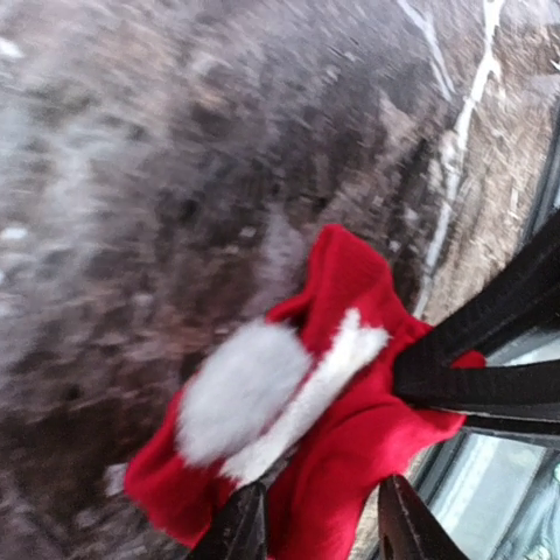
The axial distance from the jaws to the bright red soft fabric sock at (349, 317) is 25 millimetres.
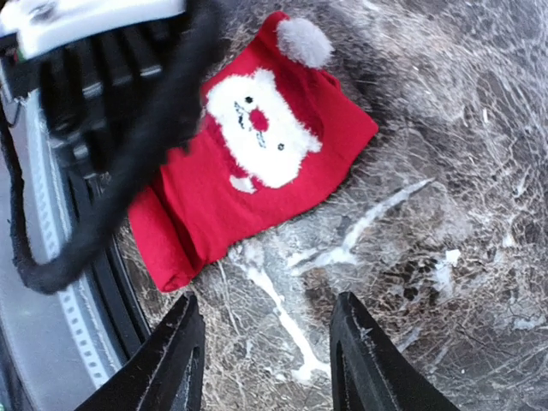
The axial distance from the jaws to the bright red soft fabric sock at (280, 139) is 69 millimetres.
